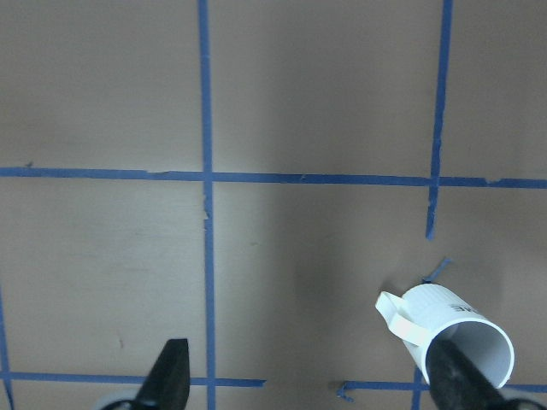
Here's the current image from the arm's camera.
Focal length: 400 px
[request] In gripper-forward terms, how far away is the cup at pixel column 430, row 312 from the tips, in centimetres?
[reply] Something like 21.0 cm.
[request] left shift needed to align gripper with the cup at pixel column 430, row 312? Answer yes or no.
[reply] no
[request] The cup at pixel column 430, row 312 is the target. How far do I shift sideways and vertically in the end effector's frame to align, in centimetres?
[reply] You'd move 13.4 cm right and 6.6 cm down.
